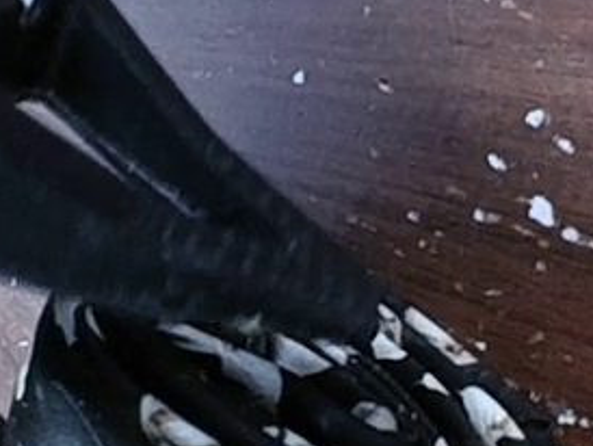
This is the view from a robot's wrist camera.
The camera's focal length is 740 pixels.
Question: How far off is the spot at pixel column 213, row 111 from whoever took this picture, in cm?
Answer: Looks like 17.0 cm.

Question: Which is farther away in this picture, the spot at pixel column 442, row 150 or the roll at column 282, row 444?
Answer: I think the spot at pixel column 442, row 150.

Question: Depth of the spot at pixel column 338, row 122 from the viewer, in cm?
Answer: The camera is 14.4 cm from the spot at pixel column 338, row 122.

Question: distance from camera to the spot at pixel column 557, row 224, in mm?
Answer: That's 113 mm.

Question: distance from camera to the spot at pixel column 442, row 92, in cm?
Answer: Estimated at 12.9 cm.

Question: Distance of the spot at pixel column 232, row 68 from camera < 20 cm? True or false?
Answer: True

